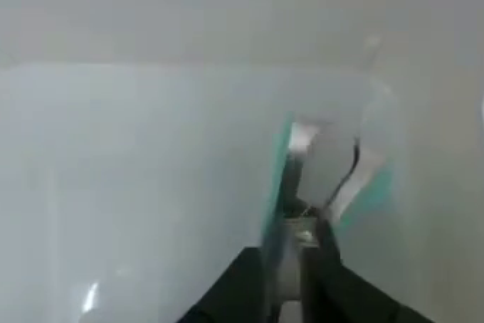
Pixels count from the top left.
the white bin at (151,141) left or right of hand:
left
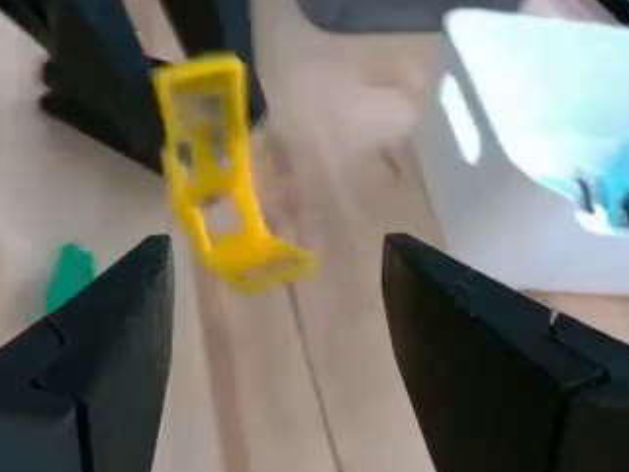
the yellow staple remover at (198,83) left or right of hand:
left
